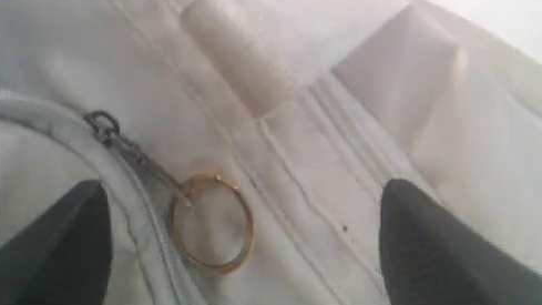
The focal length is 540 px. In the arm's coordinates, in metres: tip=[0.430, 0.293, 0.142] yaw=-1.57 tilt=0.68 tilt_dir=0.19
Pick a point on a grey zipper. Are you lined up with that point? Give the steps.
Grey zipper: pixel (30, 115)
Going straight down, the gripper lands at: (279, 242)
Offset right in the picture ≈ -0.058 m
Offset up in the picture ≈ 0.028 m
Picture right, in the arm's axes = (cos(yaw), sin(yaw)) = (cos(-1.57), sin(-1.57)) = (0.001, -1.000)
Picture up, in the arm's axes = (-sin(yaw), cos(yaw)) = (1.000, 0.001)
Move = offset right × picture right + offset up × picture up = -0.058 × (0.001, -1.000) + 0.028 × (1.000, 0.001) = (0.028, 0.058) m
New position = tip + move = (0.430, 0.293) + (0.028, 0.058) = (0.458, 0.351) m
Length of the move = √(0.028² + 0.058²) = 0.064 m
Lined up (within 0.02 m)? 0.064 ≥ 0.02, so no
